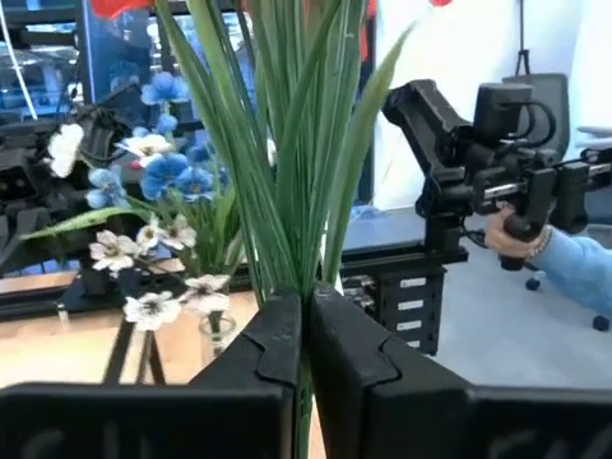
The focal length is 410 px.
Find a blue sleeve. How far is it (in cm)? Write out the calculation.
Location: (604, 278)
Endpoints: (590, 308), (606, 249)
Size in the image = sqrt((606 - 590)^2 + (308 - 249)^2) = 61 px
Physical size: about 9.0 cm
Distance = focal length * physical size / size in the image = 410 * 9.0 / 61 = 60.5 cm
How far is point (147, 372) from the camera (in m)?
0.32
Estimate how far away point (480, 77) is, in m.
3.18
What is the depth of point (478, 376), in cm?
159.9
